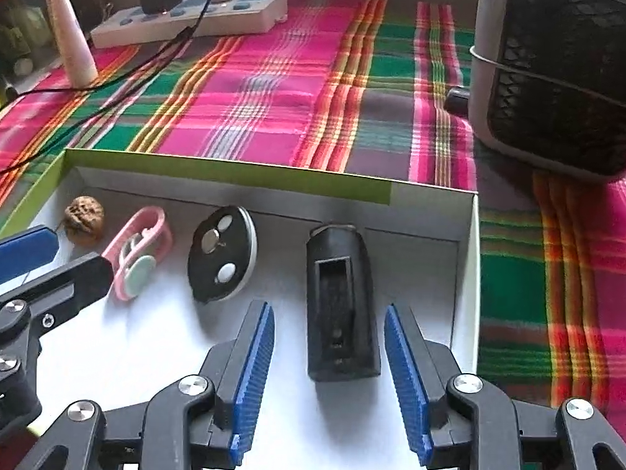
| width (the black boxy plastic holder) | 26 mm. |
